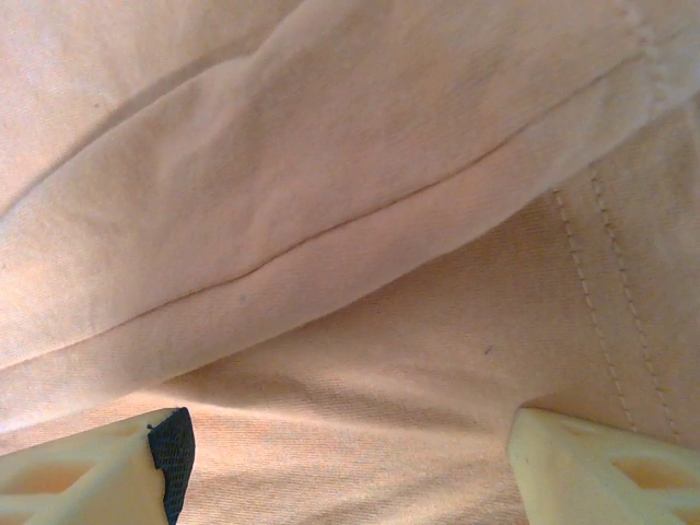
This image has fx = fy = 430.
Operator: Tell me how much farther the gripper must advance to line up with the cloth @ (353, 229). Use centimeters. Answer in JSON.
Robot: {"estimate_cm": 1.3}
